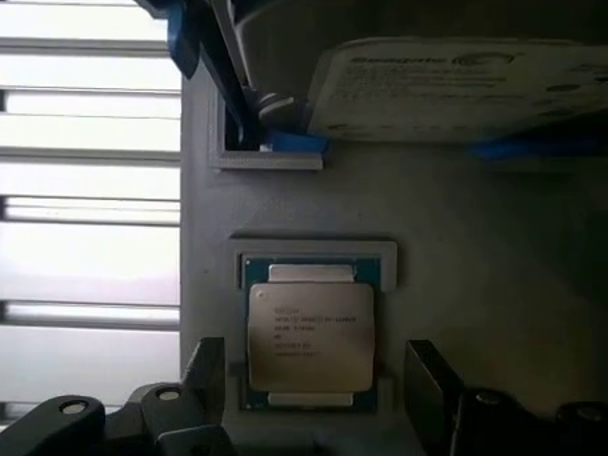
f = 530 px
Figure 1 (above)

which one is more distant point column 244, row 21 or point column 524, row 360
point column 524, row 360
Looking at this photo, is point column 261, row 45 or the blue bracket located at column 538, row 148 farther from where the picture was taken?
blue bracket located at column 538, row 148
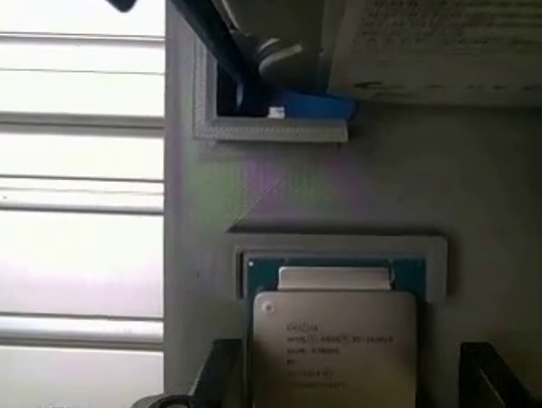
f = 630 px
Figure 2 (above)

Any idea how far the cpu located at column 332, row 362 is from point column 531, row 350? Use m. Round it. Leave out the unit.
0.06
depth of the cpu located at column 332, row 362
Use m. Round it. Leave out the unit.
0.16
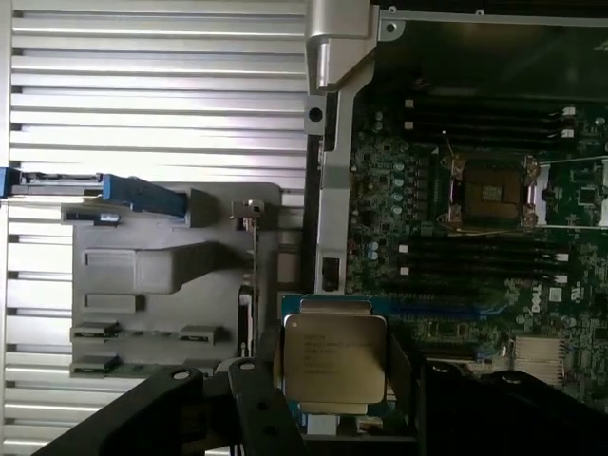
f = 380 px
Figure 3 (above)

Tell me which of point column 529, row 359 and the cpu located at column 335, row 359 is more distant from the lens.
point column 529, row 359
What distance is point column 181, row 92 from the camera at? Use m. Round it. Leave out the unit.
0.39
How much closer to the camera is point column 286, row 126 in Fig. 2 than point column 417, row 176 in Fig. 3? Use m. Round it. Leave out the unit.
0.23
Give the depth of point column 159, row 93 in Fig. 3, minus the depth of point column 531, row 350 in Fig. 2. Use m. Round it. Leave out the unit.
0.22
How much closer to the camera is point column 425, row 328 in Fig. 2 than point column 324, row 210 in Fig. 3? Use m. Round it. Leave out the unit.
0.04
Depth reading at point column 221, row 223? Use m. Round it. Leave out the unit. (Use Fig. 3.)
0.38
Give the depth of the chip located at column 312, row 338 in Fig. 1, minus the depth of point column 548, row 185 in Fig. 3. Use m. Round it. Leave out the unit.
-0.17
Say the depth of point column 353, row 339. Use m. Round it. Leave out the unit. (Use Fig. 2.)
0.16
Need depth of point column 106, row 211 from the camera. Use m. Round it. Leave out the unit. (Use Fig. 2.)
0.18
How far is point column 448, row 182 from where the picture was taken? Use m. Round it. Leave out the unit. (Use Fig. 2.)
0.17
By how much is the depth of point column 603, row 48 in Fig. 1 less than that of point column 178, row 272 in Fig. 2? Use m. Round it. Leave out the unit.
0.11
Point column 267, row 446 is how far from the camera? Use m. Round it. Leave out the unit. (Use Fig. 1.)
0.19
